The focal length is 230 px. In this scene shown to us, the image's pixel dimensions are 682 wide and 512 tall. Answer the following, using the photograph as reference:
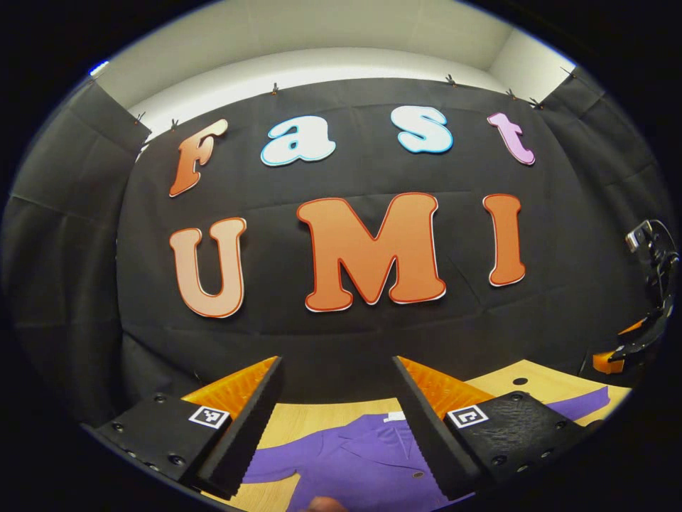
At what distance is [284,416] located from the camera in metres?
0.548

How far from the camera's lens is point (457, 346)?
605 mm

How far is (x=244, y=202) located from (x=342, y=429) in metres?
0.808

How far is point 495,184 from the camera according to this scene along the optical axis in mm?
577

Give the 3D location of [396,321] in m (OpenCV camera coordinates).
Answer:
(0.155, 0.206, 0.601)

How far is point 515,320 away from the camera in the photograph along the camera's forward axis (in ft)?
1.880

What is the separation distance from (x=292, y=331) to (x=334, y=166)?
561 millimetres

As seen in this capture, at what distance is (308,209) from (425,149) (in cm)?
40.9

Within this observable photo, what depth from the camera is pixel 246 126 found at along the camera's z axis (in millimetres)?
645

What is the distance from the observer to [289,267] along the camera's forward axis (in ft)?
2.010

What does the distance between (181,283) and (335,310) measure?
0.522 meters

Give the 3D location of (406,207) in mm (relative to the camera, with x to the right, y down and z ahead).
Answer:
(179, -151, 588)

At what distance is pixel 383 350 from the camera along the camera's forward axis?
0.609 meters

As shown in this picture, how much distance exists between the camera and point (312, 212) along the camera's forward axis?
1.993ft

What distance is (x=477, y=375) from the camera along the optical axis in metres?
0.615

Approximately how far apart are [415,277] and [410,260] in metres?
0.054

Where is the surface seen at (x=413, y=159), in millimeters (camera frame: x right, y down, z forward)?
(212, -323, 592)

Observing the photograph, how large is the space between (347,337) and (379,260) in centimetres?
26.2
